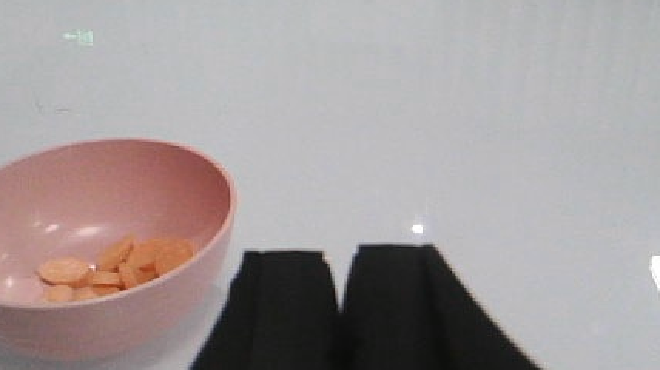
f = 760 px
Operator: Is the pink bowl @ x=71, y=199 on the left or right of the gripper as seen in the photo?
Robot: The answer is left.
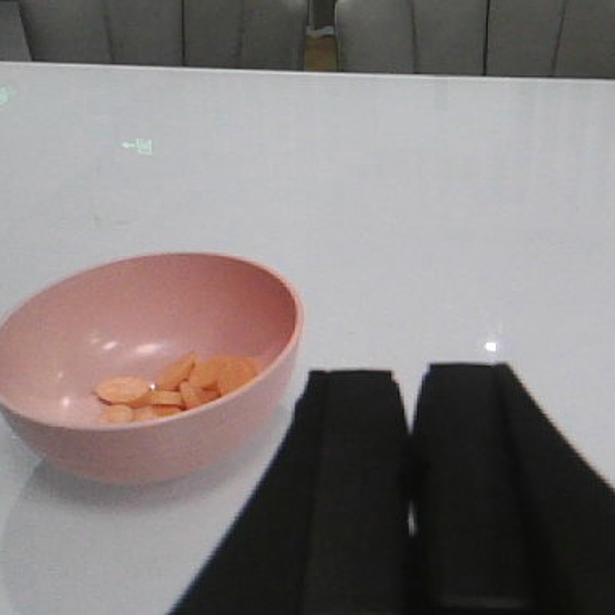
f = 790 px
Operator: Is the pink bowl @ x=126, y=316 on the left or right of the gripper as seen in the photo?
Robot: The answer is left.
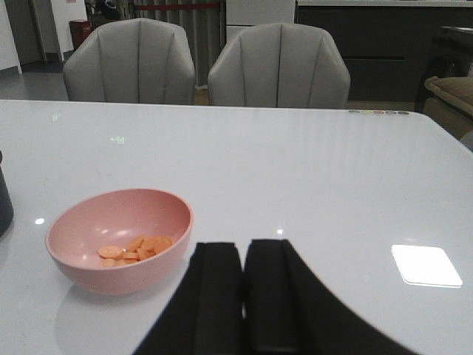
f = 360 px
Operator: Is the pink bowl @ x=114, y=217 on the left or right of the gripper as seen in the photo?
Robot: The answer is left.
